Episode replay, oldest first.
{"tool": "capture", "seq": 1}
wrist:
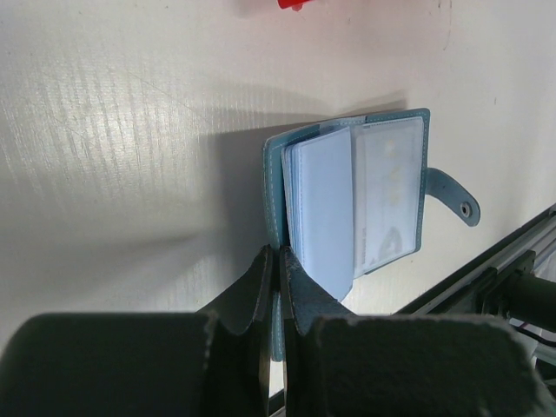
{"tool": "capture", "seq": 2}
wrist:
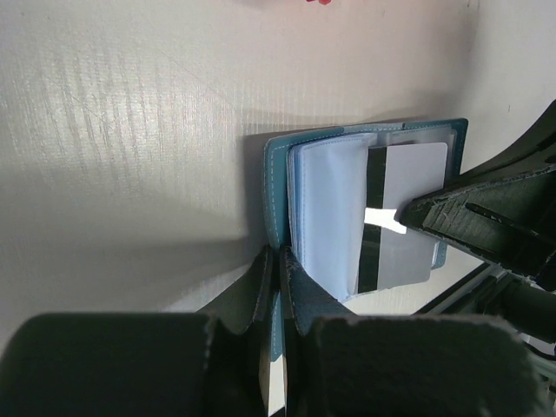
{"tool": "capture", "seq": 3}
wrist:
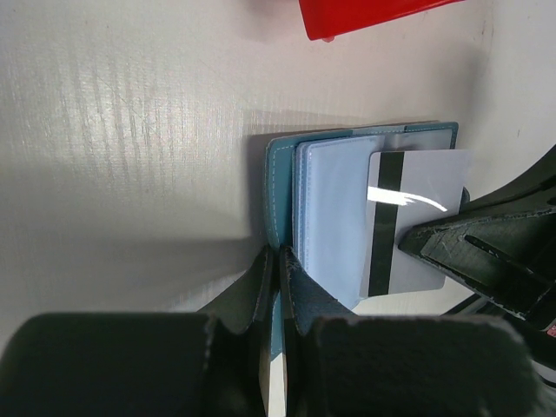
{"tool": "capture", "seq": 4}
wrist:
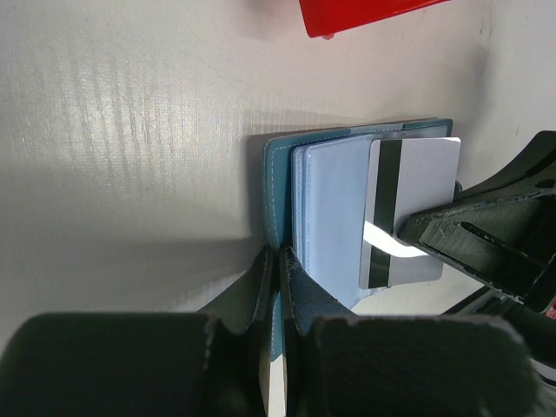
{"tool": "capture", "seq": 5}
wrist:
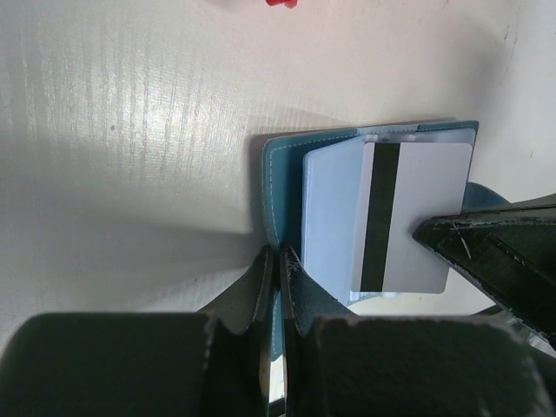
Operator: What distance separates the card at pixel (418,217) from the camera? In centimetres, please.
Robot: Around 17.7 centimeters.
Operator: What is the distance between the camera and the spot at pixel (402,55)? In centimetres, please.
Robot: Around 16.3 centimeters.
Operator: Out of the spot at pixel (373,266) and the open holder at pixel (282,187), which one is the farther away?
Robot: The spot at pixel (373,266).
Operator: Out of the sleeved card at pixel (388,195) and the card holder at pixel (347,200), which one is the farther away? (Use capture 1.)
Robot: The sleeved card.
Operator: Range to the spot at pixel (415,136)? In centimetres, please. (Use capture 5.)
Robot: Around 17.2 centimeters.
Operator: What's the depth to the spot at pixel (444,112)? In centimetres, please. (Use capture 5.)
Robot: Around 19.9 centimeters.
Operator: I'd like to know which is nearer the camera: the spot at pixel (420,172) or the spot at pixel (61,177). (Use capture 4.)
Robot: The spot at pixel (61,177).
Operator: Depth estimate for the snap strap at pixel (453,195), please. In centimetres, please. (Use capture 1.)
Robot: Around 22.3 centimeters.
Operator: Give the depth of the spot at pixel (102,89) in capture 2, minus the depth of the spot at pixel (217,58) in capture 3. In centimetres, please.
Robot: -2.1 centimeters.
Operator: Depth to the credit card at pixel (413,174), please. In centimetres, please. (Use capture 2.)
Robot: Around 17.9 centimeters.
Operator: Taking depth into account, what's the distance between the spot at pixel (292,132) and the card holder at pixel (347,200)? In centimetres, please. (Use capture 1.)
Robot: Around 5.4 centimeters.
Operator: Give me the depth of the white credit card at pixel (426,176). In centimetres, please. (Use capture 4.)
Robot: Around 18.7 centimeters.
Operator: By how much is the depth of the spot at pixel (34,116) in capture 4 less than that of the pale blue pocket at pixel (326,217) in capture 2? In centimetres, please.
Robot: 6.6 centimeters.
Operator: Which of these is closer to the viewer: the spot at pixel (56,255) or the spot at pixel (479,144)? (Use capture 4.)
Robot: The spot at pixel (56,255).
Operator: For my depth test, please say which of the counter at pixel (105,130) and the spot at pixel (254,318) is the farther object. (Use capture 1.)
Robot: The counter at pixel (105,130).
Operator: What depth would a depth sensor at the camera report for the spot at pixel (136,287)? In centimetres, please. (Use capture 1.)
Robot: Around 13.5 centimeters.
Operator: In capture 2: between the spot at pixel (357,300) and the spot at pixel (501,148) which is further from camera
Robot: The spot at pixel (501,148).
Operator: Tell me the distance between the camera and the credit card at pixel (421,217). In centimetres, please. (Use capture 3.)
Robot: Around 18.8 centimeters.
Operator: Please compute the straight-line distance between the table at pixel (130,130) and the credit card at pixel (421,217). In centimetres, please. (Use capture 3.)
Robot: Around 15.3 centimeters.
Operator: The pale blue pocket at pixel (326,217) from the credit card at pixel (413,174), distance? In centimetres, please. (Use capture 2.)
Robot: Around 6.0 centimeters.
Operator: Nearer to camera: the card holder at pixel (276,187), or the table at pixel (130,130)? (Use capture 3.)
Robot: The table.
